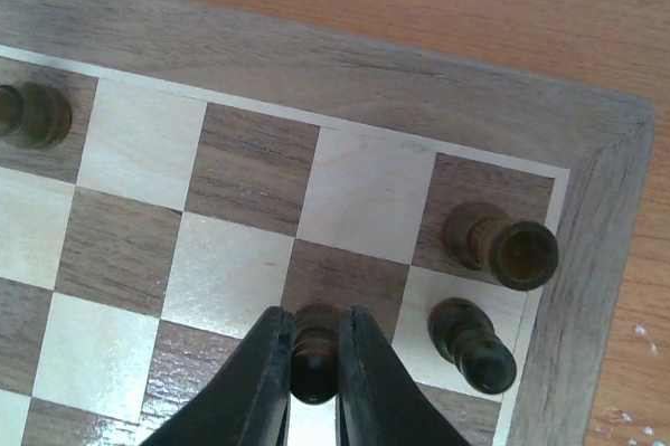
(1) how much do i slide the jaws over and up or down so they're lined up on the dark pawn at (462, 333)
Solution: right 3.2 centimetres, then down 0.4 centimetres
